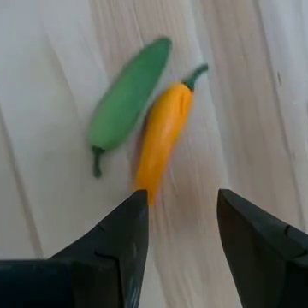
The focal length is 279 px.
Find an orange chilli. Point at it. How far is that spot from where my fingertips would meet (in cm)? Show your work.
Where the fingertips would meet: at (183, 203), depth ≈ 10.9 cm
Orange chilli: at (162, 140), depth ≈ 11.0 cm
Ahead = object depth - fingertip depth = 11.0 - 10.9 = 0.1 cm
Right of the fingertips ≈ -0.8 cm
Down from the fingertips ≈ -2.4 cm
Total distance = √(ahead² + right² + down²) = √(0.1² + (-0.8)² + (-2.4)²) = 2.5 cm
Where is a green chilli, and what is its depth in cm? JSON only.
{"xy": [130, 94], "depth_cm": 10.8}
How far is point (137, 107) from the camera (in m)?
0.109
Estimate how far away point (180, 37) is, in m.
0.122
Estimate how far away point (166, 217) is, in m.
0.124
